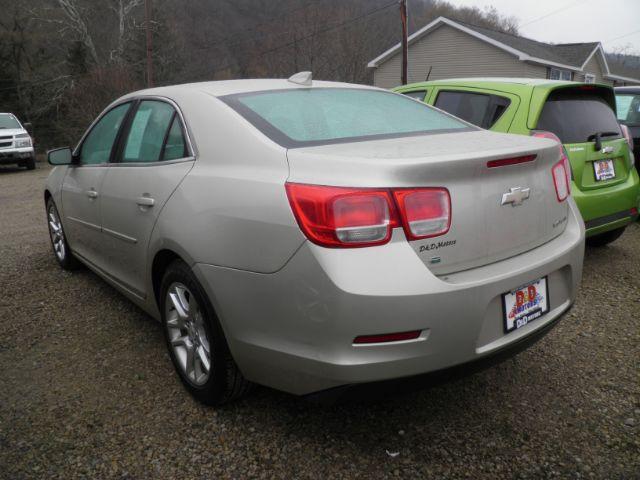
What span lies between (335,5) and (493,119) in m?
42.3

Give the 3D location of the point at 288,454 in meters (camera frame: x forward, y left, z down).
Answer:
(2.21, 0.13, 0.88)

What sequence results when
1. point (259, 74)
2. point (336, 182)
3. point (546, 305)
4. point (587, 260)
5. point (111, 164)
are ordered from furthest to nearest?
point (259, 74) > point (587, 260) > point (111, 164) > point (546, 305) > point (336, 182)

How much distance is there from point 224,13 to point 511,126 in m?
42.0

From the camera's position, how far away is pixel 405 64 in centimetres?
2217

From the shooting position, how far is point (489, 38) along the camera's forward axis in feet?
85.1

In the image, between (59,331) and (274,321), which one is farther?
(59,331)

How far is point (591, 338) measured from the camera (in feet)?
10.7

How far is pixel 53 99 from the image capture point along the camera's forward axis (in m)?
30.5

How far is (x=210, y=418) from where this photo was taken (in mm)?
2465

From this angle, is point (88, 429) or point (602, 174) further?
point (602, 174)

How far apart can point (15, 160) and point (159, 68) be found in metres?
21.4

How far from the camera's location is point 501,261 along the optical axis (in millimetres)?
2090

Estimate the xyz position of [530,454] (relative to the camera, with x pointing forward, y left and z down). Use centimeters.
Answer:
(218, -86, 87)

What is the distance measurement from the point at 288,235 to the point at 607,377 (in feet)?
6.52

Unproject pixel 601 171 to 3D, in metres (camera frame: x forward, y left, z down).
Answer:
(4.28, -2.24, -0.55)

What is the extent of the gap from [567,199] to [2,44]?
36.4m

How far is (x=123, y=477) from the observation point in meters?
2.10

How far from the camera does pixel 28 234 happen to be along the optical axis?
21.1ft

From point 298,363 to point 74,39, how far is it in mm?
37541

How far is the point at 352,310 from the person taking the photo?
176 centimetres

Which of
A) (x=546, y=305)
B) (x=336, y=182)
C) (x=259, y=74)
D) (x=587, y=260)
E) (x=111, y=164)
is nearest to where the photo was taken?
(x=336, y=182)
